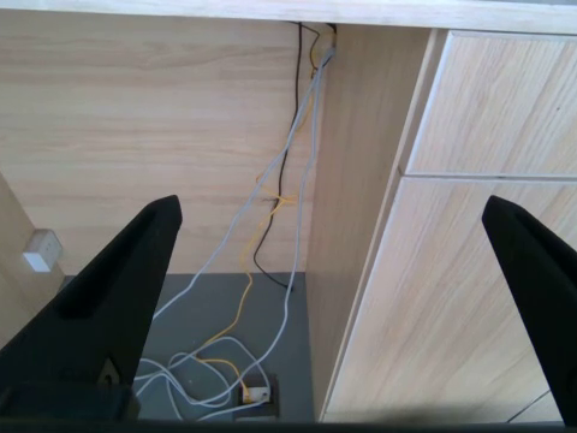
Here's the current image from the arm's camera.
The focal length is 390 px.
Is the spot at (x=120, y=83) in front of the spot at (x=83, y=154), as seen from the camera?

Yes

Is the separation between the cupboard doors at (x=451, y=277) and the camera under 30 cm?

No

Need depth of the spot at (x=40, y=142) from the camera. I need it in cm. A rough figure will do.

About 93 cm

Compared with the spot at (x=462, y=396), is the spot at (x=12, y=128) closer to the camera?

No

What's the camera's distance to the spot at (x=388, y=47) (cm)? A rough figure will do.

About 40 cm

